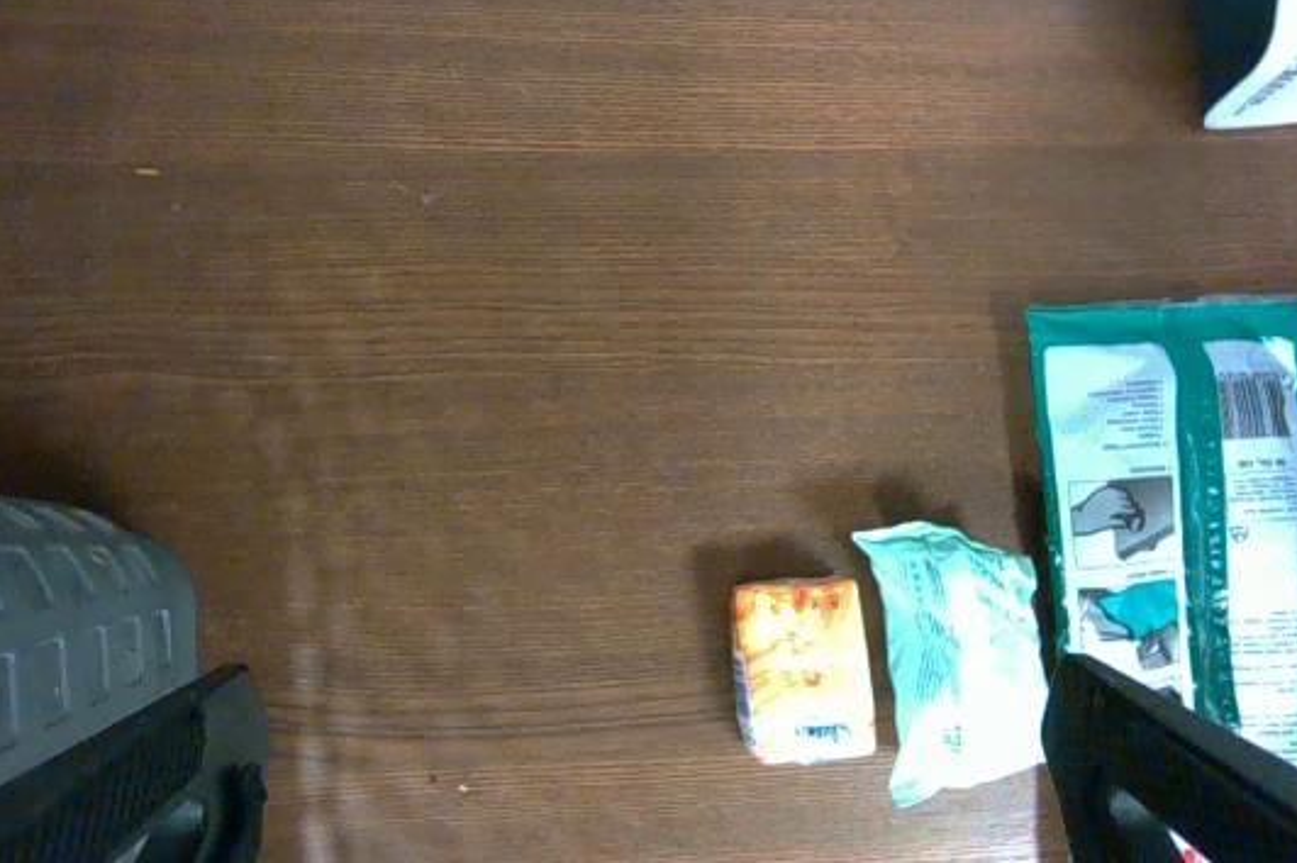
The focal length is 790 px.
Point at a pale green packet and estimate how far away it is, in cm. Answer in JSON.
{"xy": [964, 642], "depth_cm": 32.0}
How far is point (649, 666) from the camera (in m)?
0.357
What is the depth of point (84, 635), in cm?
24.7
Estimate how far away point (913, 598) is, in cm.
33.0
